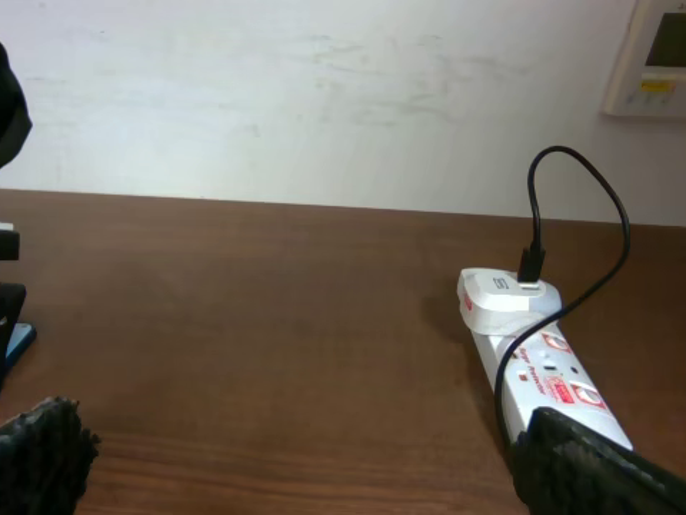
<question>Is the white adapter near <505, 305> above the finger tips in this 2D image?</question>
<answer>Yes</answer>
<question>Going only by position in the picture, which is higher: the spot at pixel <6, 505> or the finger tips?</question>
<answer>The finger tips</answer>
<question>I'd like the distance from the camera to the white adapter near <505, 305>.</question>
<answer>0.344 m</answer>
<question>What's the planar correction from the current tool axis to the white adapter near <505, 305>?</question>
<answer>Right: 0.146 m and down: 0.105 m</answer>
